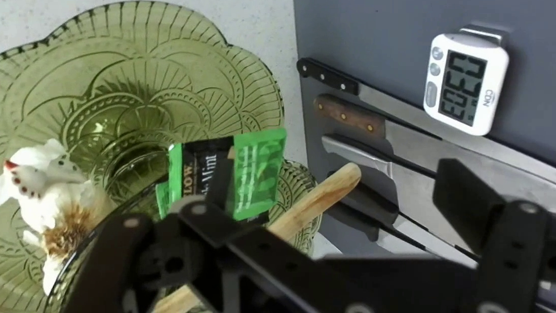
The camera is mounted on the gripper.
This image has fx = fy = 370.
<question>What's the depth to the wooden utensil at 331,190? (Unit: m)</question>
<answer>0.296 m</answer>
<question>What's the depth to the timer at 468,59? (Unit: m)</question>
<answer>0.296 m</answer>
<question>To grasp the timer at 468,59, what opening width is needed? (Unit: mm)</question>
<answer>60 mm</answer>
